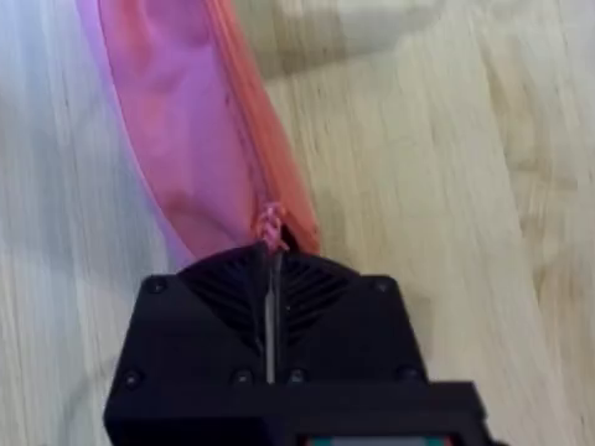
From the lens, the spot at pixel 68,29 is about 28 centimetres away.
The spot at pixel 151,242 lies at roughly 27 centimetres from the camera.
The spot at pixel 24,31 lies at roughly 27 centimetres from the camera.
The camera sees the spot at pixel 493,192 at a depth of 31 centimetres.
